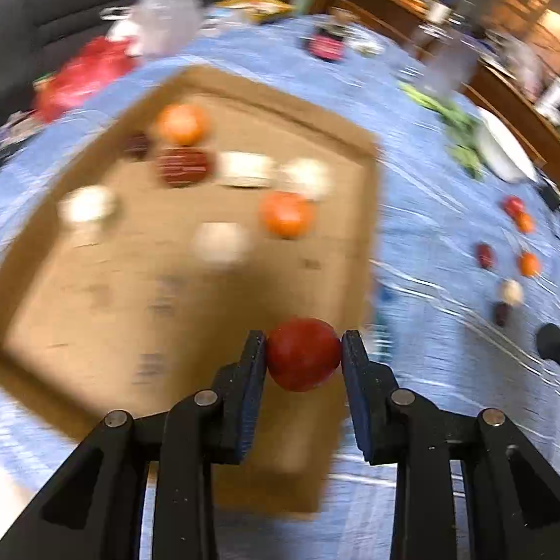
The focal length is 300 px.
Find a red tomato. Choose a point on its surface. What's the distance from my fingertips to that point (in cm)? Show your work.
Where the fingertips would meet: at (303, 339), depth ≈ 13.1 cm
Red tomato: at (304, 349), depth ≈ 10.9 cm
Ahead = object depth - fingertip depth = 10.9 - 13.1 = -2.2 cm
Right of the fingertips ≈ 0.0 cm
Down from the fingertips ≈ -0.2 cm
Distance = √(ahead² + right² + down²) = √((-2.2)² + 0.0² + (-0.2)²) = 2.2 cm
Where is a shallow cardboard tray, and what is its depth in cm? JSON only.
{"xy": [128, 323], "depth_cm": 15.1}
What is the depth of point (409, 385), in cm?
20.5
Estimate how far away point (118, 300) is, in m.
0.154
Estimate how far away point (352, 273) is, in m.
0.213
